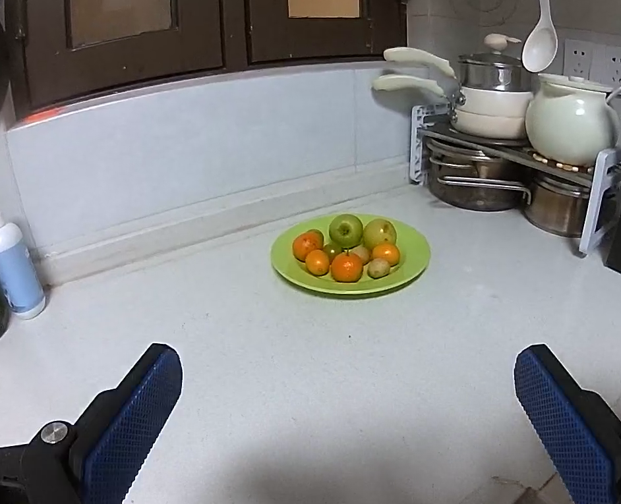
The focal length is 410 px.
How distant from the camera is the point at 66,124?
481mm

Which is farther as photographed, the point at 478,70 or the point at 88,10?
the point at 478,70

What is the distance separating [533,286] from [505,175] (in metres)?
0.253

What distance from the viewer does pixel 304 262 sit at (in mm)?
547

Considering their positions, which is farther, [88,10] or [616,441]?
[88,10]

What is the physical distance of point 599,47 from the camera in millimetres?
524

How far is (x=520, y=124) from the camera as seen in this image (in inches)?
23.61

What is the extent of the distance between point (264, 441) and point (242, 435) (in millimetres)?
21

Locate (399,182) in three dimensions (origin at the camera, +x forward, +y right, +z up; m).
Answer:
(0.805, 0.180, 0.141)

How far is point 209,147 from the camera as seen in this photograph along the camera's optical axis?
0.605 m

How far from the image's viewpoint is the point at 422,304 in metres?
0.468

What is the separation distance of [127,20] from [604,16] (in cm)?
82.3

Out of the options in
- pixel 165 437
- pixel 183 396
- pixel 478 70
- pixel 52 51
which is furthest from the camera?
pixel 478 70

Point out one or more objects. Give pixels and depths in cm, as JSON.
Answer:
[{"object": "pump bottle", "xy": [14, 256], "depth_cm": 43.1}, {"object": "pot rack", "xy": [516, 154], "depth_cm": 57.3}, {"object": "green plate", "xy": [413, 269], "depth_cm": 50.3}]

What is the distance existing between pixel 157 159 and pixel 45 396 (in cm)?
37.2

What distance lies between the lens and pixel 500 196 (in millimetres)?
662

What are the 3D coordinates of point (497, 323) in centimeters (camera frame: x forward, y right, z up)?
(42.1, 21.0, -8.3)

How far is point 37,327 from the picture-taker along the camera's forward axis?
0.455 metres
